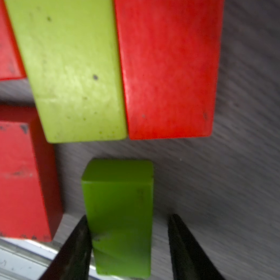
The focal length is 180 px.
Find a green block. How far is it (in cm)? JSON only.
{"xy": [118, 203], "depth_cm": 7.6}
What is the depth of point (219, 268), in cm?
10.6
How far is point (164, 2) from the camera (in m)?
0.045
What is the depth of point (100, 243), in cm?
8.7
